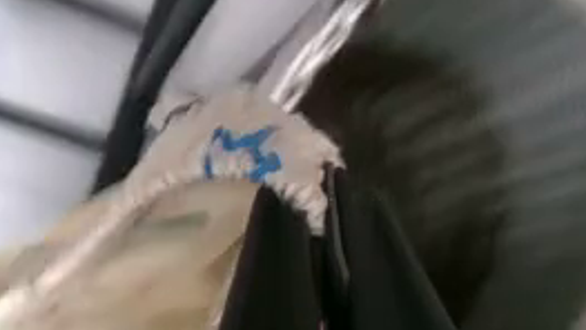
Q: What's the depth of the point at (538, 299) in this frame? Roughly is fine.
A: ~0.62 m.
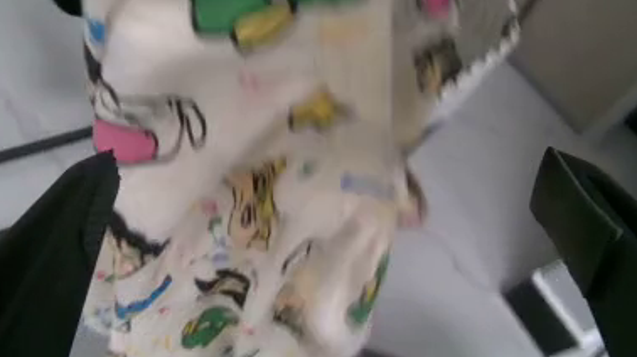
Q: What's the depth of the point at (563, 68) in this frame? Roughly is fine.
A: ~1.44 m.
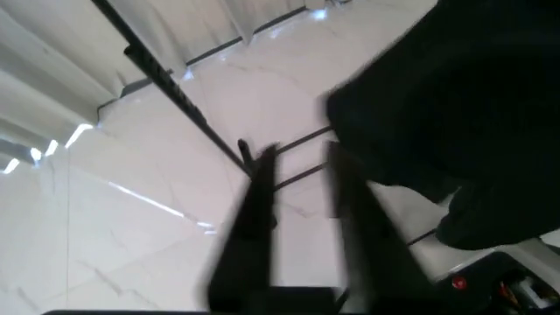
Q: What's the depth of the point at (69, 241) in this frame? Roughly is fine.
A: ~1.24 m.
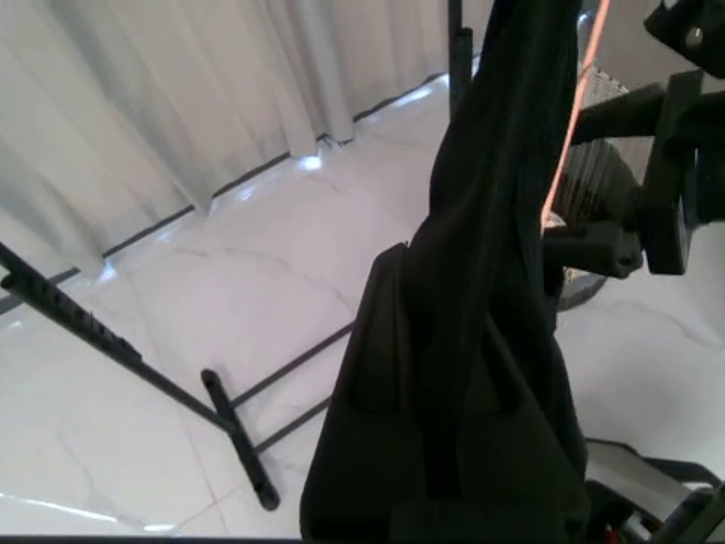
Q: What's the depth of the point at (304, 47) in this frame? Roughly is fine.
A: ~1.42 m.
